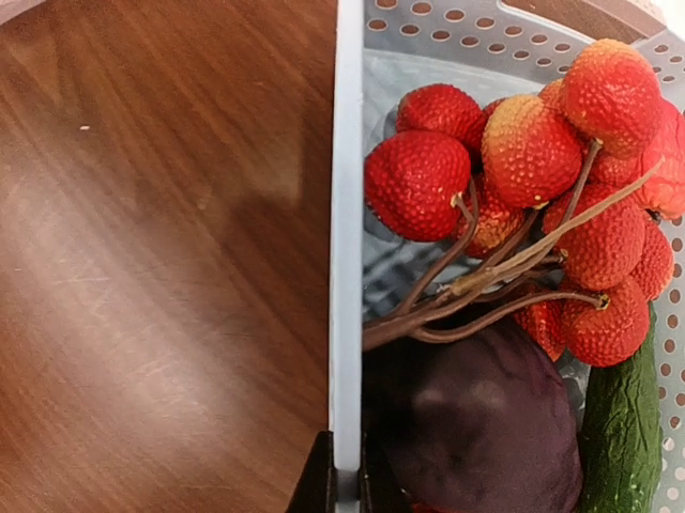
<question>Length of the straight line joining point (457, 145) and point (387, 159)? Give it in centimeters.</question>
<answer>2.5 cm or so.</answer>
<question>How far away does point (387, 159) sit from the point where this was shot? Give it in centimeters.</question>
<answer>11.8 cm or so.</answer>
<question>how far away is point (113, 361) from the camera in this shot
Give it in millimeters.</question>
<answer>The depth is 144 mm.</answer>
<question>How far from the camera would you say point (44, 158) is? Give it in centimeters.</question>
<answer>Around 13.5 cm.</answer>
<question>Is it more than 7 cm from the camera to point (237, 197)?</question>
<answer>yes</answer>
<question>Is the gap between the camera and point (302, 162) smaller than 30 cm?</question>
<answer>yes</answer>
